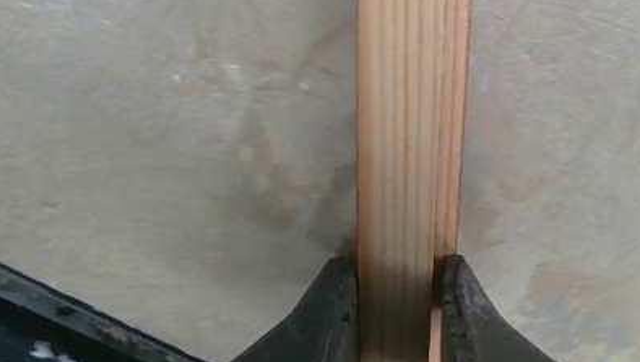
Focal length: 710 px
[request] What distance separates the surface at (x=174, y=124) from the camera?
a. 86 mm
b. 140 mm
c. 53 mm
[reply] b
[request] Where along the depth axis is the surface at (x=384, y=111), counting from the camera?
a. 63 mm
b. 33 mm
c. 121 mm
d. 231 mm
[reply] c
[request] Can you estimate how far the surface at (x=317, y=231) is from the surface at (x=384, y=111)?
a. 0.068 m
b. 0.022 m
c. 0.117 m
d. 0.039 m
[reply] d
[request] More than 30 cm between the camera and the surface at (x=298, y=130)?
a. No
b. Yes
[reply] a
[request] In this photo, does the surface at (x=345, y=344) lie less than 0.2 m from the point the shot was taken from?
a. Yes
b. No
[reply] a
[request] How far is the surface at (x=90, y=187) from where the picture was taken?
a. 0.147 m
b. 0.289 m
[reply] a
